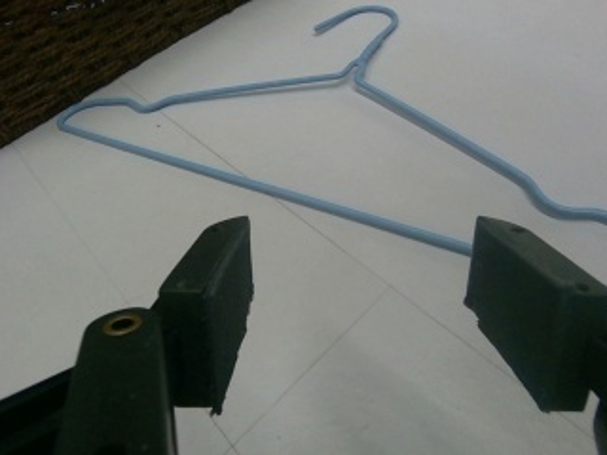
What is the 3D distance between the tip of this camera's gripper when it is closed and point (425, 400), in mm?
80

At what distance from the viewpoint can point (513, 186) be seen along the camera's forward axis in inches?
7.98

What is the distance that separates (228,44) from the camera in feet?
1.106

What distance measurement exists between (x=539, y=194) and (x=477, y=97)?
81mm

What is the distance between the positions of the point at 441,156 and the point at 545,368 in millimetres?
166

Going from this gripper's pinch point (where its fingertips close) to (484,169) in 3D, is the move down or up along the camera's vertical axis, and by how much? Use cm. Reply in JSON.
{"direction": "up", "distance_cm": 3.7}

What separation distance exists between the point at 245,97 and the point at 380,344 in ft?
0.648

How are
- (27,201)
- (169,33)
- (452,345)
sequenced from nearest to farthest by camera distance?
(452,345), (27,201), (169,33)

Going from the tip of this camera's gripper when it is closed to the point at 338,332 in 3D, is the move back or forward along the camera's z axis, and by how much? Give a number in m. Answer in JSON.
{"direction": "forward", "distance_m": 0.066}

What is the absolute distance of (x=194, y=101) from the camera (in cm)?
30.0

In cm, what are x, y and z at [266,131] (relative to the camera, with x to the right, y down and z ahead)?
(-2.3, -6.1, 26.5)

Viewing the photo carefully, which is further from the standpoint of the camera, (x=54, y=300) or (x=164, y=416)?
(x=54, y=300)

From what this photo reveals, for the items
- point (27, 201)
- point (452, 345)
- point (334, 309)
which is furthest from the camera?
point (27, 201)

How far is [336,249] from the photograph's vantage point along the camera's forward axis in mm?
203

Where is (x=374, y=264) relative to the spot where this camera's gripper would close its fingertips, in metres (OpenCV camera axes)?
(0.019, 0.011, 0.081)

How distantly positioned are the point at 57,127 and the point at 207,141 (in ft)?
0.423

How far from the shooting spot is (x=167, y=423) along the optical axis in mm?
51

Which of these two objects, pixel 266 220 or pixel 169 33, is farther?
pixel 169 33

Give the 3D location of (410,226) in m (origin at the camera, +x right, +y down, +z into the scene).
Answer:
(0.053, 0.000, 0.202)

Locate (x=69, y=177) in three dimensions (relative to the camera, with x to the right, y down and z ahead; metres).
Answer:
(-0.154, -0.033, 0.278)

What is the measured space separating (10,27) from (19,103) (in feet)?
0.165

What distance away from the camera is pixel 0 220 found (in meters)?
0.266

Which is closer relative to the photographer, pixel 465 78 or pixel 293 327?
pixel 293 327

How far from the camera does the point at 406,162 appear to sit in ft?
0.743

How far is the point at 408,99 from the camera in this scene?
257 millimetres

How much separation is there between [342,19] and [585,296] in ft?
1.030

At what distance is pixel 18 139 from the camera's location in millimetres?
315
